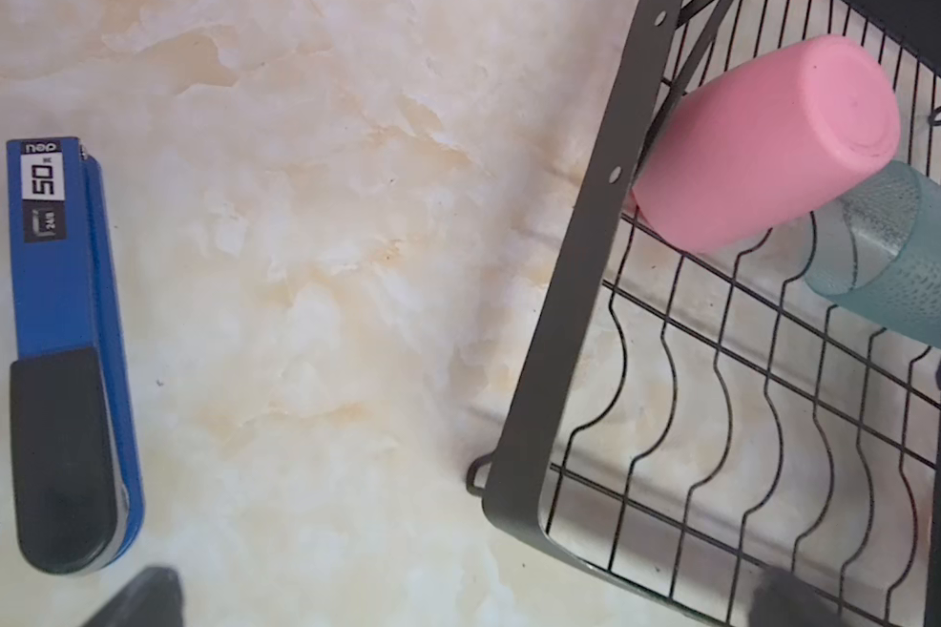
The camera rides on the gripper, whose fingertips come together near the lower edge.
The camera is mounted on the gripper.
Checking: how far is the blue stapler at (69, 350) from my camera right now? In m, please. 0.215
What direction, left or right, puts the gripper in line with the blue stapler at (69, 350)? left
